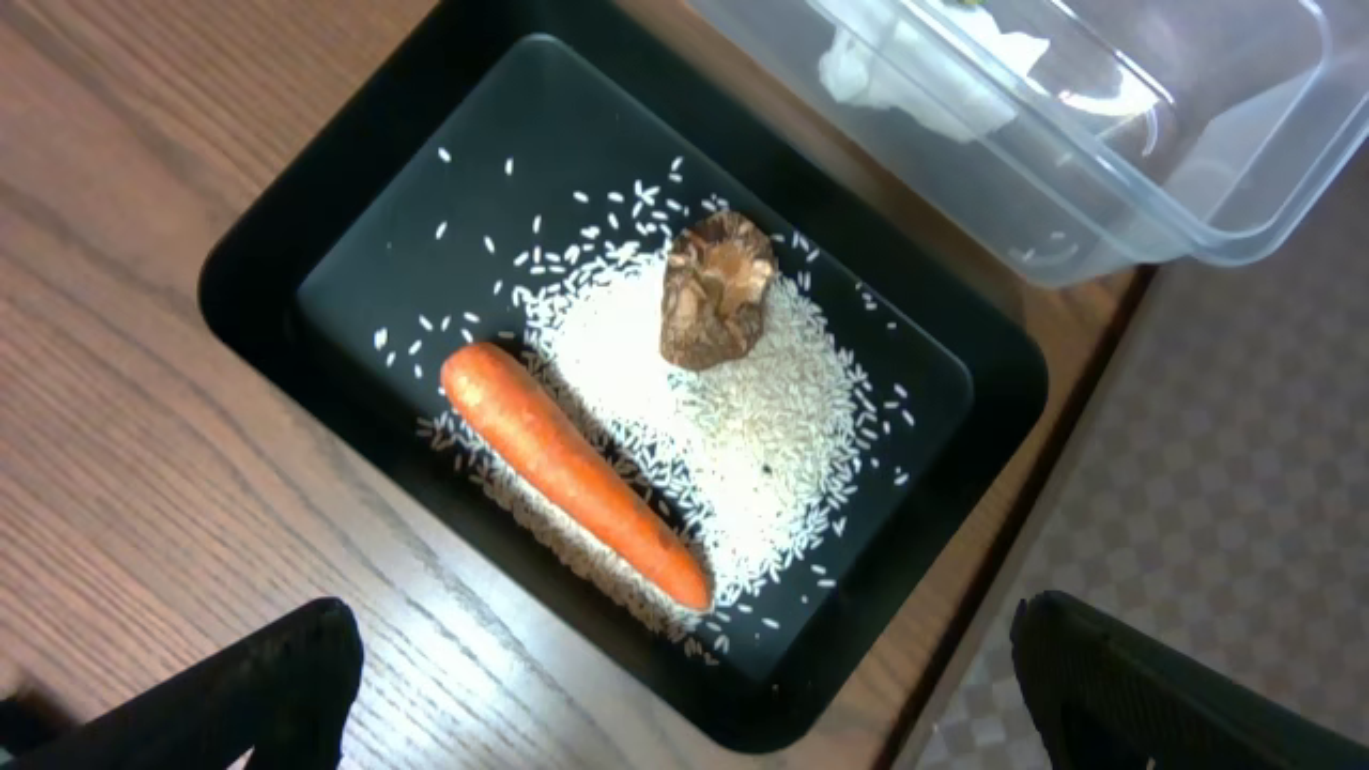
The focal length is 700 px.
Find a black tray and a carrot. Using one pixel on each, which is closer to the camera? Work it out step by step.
Black tray: pixel (330, 266), depth ≈ 28.3 cm
Carrot: pixel (497, 394), depth ≈ 25.1 cm
Compare the depths: 25.1 < 28.3
Answer: carrot
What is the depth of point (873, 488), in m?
0.29
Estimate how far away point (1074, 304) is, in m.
0.30
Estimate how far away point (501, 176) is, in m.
0.29
